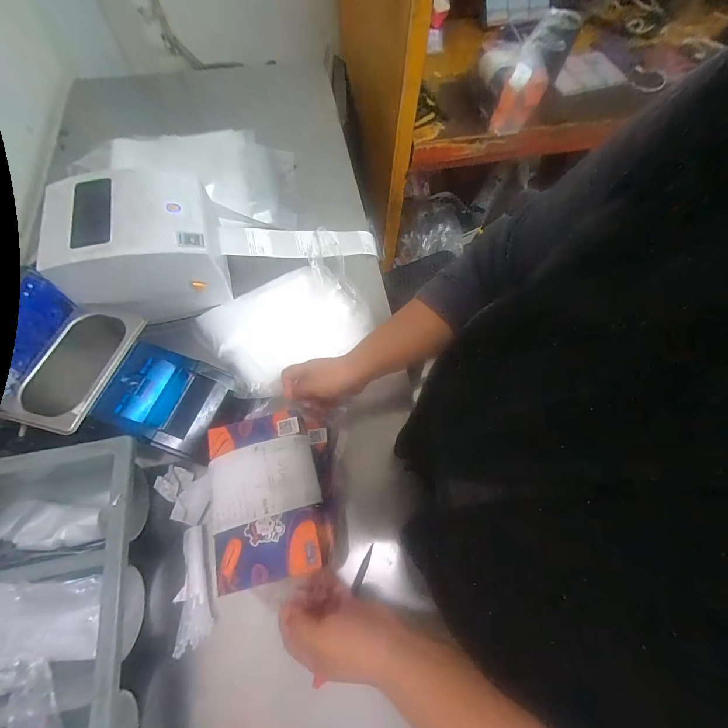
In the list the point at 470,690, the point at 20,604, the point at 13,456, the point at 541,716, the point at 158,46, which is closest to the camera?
the point at 541,716

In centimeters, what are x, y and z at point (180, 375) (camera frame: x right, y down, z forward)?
(-24.4, 1.5, 45.3)

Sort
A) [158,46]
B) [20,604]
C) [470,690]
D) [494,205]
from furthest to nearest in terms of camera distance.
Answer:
[494,205]
[158,46]
[20,604]
[470,690]

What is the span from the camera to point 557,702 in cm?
24.4

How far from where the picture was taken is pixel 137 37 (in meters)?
0.992

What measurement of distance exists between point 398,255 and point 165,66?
3.157ft

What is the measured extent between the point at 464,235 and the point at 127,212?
123.1cm

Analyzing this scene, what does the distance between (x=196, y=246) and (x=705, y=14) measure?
5.868 ft

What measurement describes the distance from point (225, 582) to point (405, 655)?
186 mm

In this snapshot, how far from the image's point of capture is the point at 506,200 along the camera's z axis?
1.529 meters

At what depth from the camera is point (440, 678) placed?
0.275 m

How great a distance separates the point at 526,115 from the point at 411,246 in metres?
0.556

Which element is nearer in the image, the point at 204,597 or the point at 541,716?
the point at 541,716

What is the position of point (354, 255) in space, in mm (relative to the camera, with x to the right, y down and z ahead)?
(-17, -208, 654)

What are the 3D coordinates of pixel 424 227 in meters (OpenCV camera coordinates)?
(0.240, -0.541, 1.357)

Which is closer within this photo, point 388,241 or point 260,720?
point 260,720

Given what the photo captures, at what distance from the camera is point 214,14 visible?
101.0 centimetres

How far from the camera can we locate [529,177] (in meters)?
1.478

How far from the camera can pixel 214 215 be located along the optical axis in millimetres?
558

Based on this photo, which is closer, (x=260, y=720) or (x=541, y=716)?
(x=541, y=716)

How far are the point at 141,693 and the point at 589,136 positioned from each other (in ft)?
5.021

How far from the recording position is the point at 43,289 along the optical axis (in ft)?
1.485

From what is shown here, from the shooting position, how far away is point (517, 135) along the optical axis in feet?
3.079
